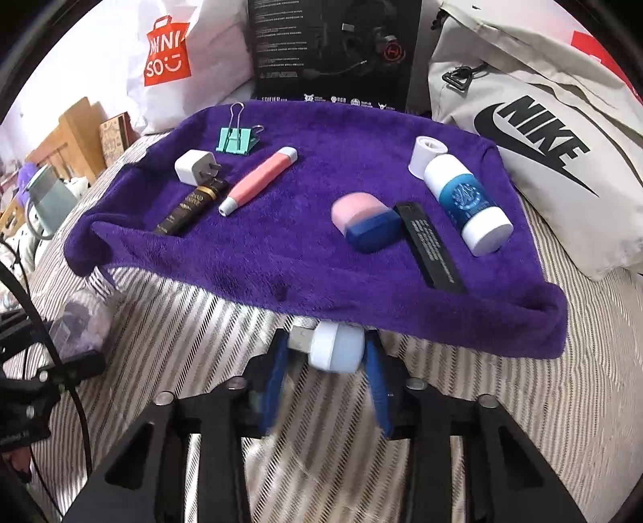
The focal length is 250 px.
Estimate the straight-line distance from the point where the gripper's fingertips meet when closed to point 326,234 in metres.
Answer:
0.07

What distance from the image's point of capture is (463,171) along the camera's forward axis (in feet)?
0.48

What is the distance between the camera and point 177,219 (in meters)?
0.15

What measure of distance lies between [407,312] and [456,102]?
0.839 feet

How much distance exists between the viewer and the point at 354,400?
0.356 ft

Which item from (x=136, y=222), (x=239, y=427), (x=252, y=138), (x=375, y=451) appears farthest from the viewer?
(x=252, y=138)

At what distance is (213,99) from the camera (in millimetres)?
252

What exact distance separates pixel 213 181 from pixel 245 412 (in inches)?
6.83

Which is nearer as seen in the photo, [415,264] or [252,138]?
[415,264]

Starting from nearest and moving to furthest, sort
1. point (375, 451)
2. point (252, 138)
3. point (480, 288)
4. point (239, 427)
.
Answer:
1. point (239, 427)
2. point (375, 451)
3. point (480, 288)
4. point (252, 138)

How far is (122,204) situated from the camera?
0.15 meters

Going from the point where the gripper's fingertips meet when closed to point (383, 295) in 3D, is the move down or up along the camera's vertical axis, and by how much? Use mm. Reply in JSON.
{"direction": "up", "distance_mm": 28}

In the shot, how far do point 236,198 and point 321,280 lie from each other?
10.4 cm

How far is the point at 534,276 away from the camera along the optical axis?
0.350 ft

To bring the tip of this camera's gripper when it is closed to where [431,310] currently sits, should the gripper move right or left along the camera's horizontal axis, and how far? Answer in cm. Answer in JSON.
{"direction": "right", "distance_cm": 4.3}

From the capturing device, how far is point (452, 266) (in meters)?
0.13

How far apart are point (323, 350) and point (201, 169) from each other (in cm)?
17.6

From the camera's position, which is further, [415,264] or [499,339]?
[415,264]

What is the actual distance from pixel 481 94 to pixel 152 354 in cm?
35.9

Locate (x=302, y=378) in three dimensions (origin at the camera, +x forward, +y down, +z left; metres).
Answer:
(0.115, 0.052, 0.012)

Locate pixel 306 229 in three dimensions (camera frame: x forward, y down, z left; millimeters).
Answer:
(159, -29, 13)

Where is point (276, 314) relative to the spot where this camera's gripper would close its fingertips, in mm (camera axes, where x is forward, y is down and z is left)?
(3, -14, 29)

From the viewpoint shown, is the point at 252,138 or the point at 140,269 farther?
the point at 252,138

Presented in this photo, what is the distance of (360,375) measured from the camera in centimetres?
11.5

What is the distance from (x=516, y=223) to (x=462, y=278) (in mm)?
60

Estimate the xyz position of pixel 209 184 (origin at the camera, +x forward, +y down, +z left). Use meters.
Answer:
(0.173, -0.071, 0.095)

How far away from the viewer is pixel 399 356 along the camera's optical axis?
0.394ft
